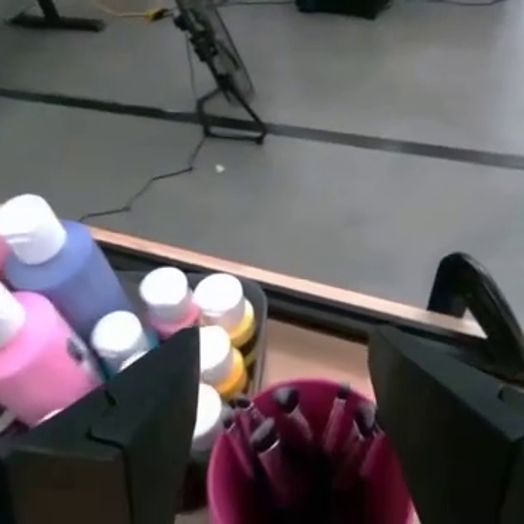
> If this photo were rotated 180 degrees, which would then sit nearer the bottom edge, the white cap at (26, 223) or the red cup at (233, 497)?
the white cap
> If a sideways scanning beam hits the red cup after the white cap at (26, 223), is it travelling toward the right or left?
right
> Scanning the photo from left to right, which object comes up first: the red cup or the white cap at (26, 223)?
the white cap
> If you slide a sheet of paper up over the printed photo from its bottom edge, which of the white cap at (26, 223) or the red cup gets hidden first?
the red cup
